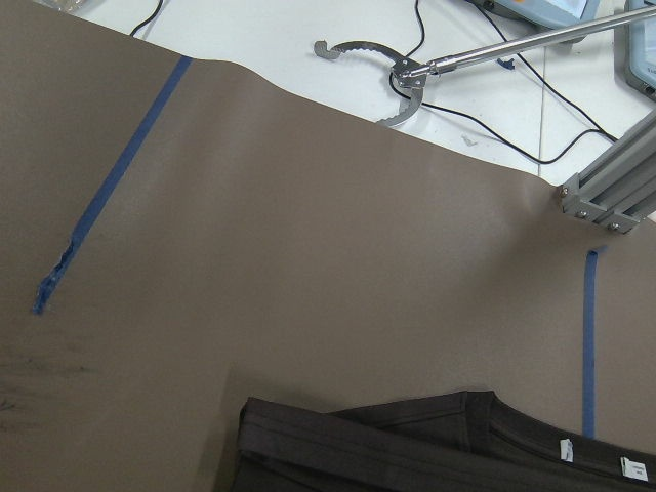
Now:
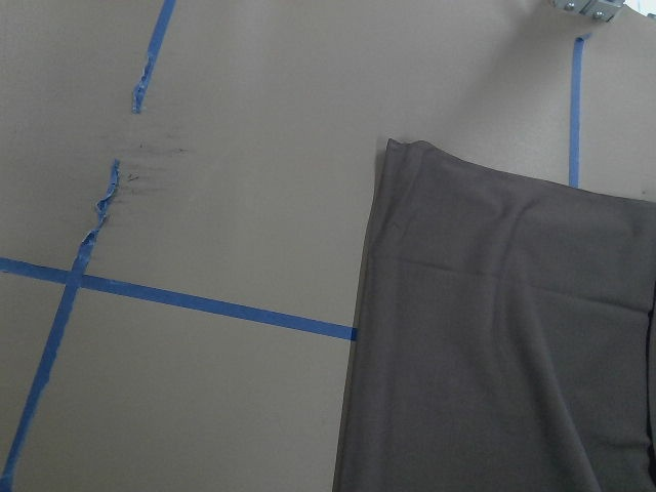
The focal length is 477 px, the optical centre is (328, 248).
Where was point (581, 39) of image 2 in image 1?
[594, 252]
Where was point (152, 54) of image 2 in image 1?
[76, 238]
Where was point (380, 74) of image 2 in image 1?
[355, 280]
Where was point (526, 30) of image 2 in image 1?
[530, 237]
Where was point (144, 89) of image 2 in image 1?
[54, 282]
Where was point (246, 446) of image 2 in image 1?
out of view
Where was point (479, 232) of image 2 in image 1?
out of view
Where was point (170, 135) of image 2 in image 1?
[73, 347]
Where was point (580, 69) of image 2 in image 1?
[594, 288]
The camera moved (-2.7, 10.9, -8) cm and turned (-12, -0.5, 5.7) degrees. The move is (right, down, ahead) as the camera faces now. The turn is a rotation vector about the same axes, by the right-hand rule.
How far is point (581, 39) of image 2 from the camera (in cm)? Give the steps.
Same point in image 1: (594, 252)
Lens distortion: small
With the camera's turn undone = (594, 252) rotated by (12, 0.5, -5.7) degrees = (601, 123)
Shift in y = 123 - 39 = 84 px
Pixels from centre = 123 - 248 = -125 px
Depth = (focal length * move down - pixels from centre * move ahead) / shift = (477 * 10.9 - (-125) * (-8)) / 84 = (5199.3 - 1000) / 84 = 4199.3 / 84 = 50.0 cm
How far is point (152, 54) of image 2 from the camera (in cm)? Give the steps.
Same point in image 1: (76, 238)
Lens distortion: small
With the camera's turn undone = (76, 238) rotated by (12, 0.5, -5.7) degrees = (71, 162)
Shift in y = 162 - 54 = 108 px
Pixels from centre = 162 - 248 = -86 px
Depth = (focal length * move down - pixels from centre * move ahead) / shift = (477 * 10.9 - (-86) * (-8)) / 108 = (5199.3 - 688) / 108 = 4511.3 / 108 = 41.8 cm
